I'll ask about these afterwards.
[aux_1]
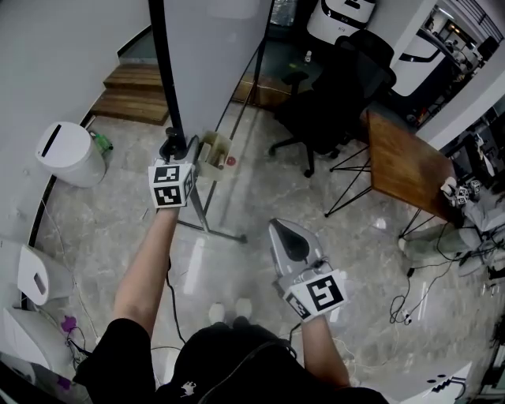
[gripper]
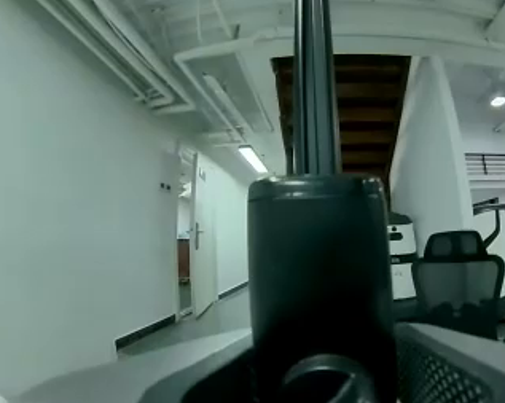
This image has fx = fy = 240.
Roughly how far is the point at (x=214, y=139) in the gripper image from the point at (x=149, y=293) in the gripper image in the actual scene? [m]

Roughly 2.19 m

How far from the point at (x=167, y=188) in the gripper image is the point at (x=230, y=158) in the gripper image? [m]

Roughly 1.48 m

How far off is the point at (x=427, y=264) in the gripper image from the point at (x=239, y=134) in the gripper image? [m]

Roughly 2.80 m

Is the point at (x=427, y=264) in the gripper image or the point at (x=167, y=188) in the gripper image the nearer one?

The point at (x=427, y=264) in the gripper image

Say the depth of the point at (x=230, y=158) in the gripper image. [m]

Roughly 4.12 m

